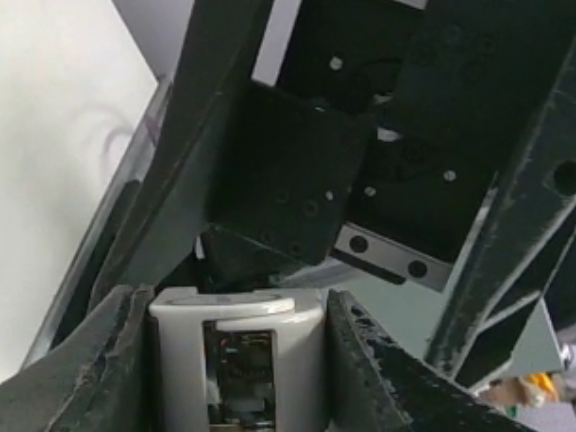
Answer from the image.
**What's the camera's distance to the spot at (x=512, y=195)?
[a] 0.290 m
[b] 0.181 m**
b

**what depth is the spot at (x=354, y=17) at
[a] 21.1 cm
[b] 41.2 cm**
a

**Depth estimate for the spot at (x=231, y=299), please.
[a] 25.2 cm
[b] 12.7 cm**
b

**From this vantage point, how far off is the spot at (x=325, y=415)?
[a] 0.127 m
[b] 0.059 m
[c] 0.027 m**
a

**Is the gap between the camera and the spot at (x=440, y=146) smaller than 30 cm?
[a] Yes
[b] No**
a

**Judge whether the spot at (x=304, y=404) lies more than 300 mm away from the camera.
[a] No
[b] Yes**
a

